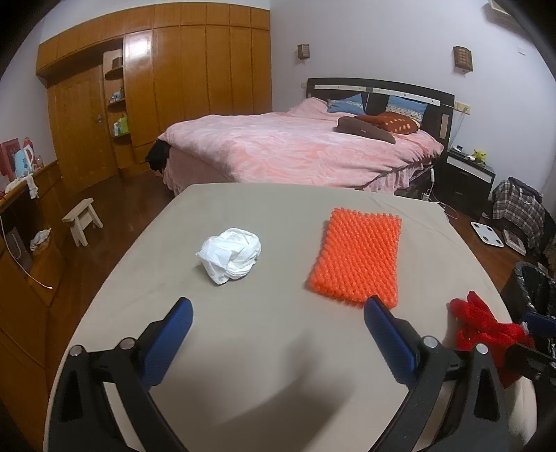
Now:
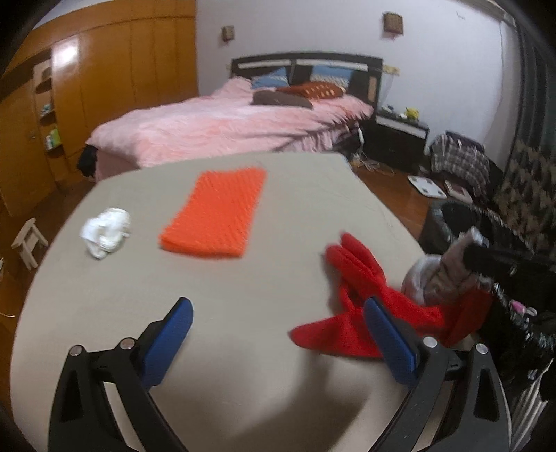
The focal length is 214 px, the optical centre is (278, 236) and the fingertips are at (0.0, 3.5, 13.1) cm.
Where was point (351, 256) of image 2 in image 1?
[477, 309]
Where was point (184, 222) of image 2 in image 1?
[333, 265]
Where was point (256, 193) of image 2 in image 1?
[395, 243]
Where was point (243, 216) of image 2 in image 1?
[390, 267]
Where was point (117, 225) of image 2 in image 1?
[252, 252]
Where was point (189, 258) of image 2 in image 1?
[341, 305]
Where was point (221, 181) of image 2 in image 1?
[359, 223]
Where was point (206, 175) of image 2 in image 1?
[341, 213]
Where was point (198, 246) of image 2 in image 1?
[355, 295]
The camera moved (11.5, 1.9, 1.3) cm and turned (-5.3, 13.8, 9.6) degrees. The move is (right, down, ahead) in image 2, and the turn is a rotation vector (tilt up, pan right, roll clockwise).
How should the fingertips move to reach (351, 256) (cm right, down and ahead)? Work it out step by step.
Same point in image 1: (477, 309)
Lens distortion: too large to triangulate
Depth by eye ~ 17.8 cm
Right of the camera ~ 6.4 cm
Down from the camera ~ 1.7 cm
From the fingertips = (right, down, depth) - fingertips = (6.4, 1.7, 17.8) - (0.0, 3.5, 13.1) = (6.4, -1.8, 4.7) cm
Between the fingers? no
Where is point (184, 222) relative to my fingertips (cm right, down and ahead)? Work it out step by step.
Same point in image 1: (333, 265)
Lens distortion: too large to triangulate
Depth by eye ~ 22.2 cm
Right of the camera ~ -10.5 cm
Down from the camera ~ -1.6 cm
From the fingertips = (right, down, depth) - fingertips = (-10.5, -1.6, 22.2) - (0.0, 3.5, 13.1) = (-10.5, -5.1, 9.1) cm
Between the fingers? no
